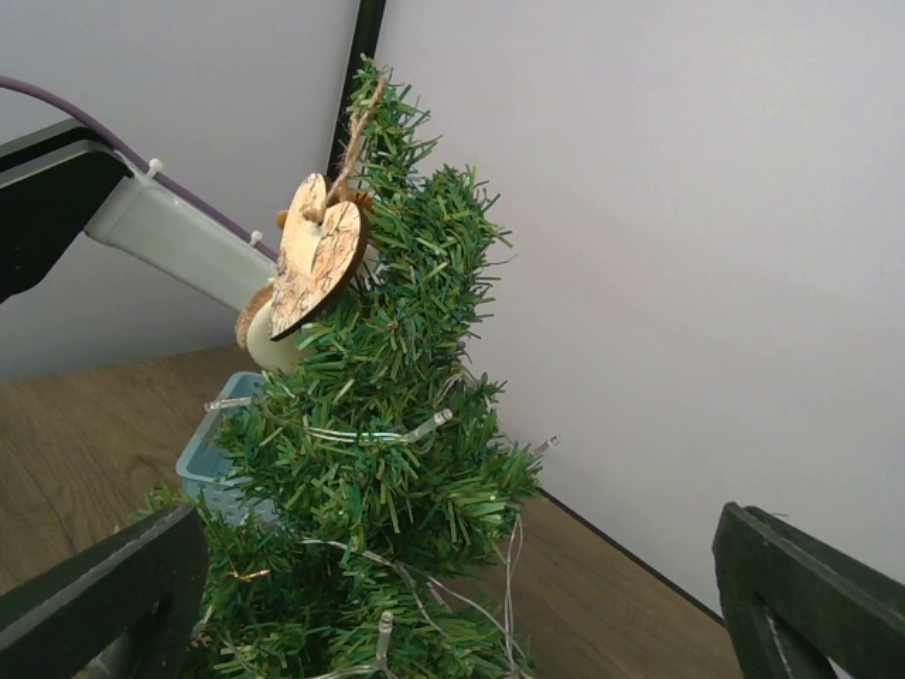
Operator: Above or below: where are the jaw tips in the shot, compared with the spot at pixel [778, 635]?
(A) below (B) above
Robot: (B) above
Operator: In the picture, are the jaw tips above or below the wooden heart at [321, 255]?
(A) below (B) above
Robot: (A) below
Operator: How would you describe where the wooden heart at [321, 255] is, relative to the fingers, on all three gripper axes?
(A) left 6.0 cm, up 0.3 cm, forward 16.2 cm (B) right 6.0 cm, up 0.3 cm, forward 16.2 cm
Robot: (A) left 6.0 cm, up 0.3 cm, forward 16.2 cm
